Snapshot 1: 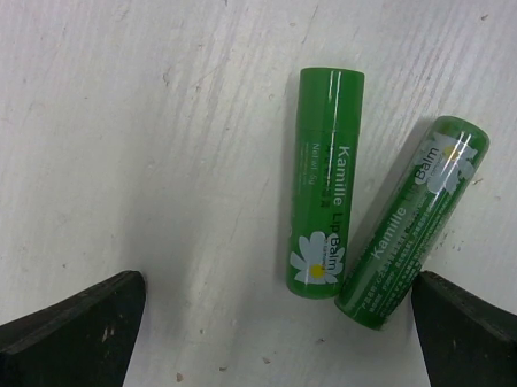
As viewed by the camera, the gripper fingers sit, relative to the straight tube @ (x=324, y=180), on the left.
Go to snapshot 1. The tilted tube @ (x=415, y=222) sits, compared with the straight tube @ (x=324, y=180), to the right in the photo.
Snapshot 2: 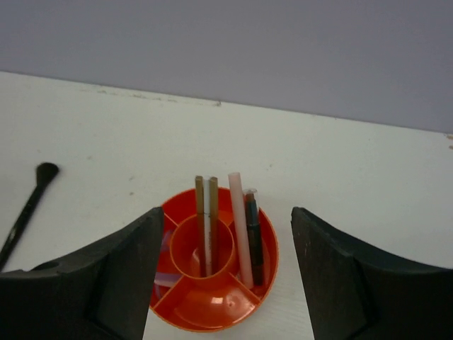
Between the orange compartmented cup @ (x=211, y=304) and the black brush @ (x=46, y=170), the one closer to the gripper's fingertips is the orange compartmented cup.
